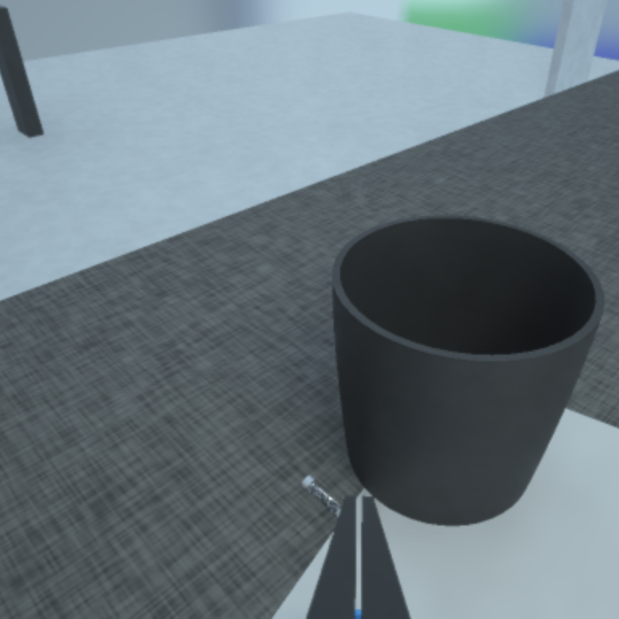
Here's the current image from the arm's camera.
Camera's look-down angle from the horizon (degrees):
35
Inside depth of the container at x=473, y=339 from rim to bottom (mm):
122
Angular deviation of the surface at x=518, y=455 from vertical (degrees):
5
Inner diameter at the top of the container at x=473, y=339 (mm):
127
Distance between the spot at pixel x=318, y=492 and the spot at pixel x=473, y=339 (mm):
143
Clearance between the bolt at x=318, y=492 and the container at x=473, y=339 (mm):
20
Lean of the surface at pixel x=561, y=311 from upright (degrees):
3
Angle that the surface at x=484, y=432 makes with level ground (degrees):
87
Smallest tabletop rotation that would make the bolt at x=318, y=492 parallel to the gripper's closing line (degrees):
44
